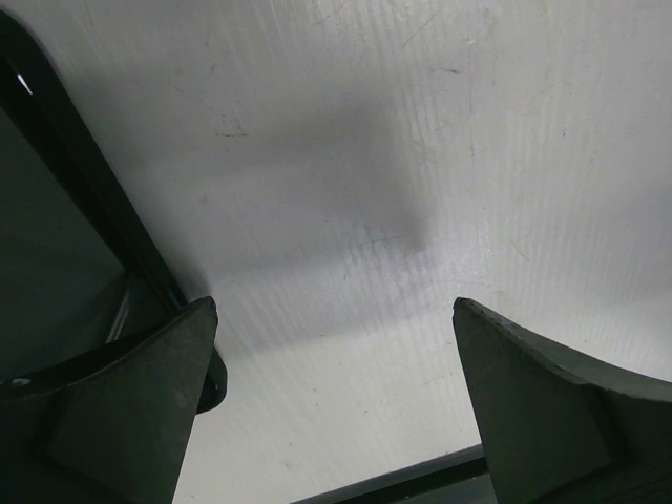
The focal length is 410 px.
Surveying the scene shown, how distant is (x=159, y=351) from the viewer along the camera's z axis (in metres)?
0.10

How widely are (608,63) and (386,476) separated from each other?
9.46 inches

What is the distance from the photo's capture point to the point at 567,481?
75 millimetres

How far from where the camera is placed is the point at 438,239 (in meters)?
0.15

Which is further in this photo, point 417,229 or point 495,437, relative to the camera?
point 417,229

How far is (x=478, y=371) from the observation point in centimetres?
12.3

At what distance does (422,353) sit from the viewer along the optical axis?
0.19 meters

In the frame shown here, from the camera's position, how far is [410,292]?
0.543 feet

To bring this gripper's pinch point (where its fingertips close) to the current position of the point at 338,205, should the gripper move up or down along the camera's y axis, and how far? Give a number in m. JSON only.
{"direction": "up", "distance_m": 0.035}

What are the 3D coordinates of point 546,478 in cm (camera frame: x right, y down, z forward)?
(4.2, 4.4, 8.2)

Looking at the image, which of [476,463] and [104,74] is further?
[476,463]

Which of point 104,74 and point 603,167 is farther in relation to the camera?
point 603,167

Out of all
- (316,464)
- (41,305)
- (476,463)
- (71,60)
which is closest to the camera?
(71,60)

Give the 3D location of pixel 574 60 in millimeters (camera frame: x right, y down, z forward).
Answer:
(71, -60, 123)

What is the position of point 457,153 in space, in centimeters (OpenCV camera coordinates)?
(3.9, -3.4, 13.4)

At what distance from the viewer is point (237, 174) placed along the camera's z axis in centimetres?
12.4

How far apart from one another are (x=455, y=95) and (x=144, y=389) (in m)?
0.12

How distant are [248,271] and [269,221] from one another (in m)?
0.02

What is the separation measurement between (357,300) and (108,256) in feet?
0.29

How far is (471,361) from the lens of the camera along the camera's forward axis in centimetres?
12.8

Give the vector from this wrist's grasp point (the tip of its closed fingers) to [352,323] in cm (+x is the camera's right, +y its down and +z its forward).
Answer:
(0.7, 1.0, 2.0)

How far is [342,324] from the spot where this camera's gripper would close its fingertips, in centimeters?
2.2

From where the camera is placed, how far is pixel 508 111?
129 millimetres

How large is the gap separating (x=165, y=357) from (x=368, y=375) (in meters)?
0.11

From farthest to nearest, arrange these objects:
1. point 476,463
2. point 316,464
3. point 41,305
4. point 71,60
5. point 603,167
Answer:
point 476,463 > point 316,464 > point 603,167 > point 41,305 > point 71,60

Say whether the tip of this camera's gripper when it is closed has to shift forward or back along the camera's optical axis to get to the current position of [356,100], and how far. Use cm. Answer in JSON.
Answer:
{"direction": "back", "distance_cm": 3.2}

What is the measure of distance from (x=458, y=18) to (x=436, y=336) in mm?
125
